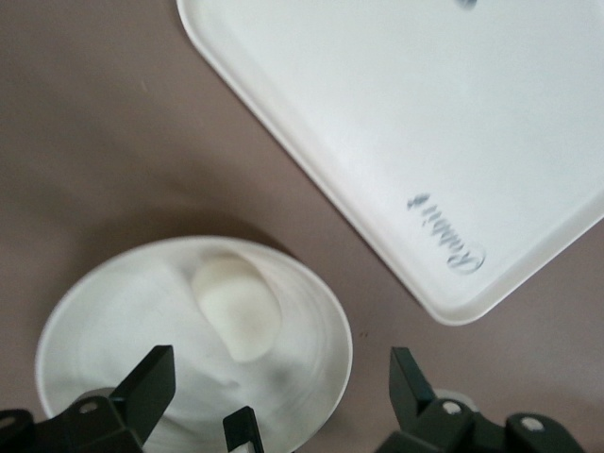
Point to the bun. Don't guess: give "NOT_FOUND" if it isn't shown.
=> x=236, y=307
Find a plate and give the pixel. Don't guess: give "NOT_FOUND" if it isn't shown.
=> x=311, y=321
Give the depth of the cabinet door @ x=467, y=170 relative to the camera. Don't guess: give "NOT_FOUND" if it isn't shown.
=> NOT_FOUND
